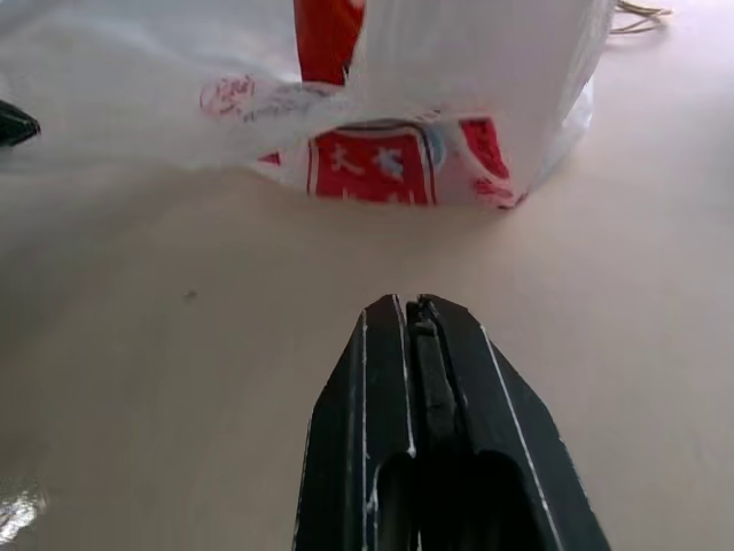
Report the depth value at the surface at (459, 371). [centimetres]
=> 6.6 centimetres
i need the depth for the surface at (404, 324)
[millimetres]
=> 79 millimetres
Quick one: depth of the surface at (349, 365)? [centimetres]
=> 6.9 centimetres
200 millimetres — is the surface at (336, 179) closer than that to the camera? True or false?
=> False
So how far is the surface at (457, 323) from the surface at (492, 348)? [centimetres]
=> 0.7 centimetres
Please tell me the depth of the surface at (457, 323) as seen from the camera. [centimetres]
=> 7.8 centimetres
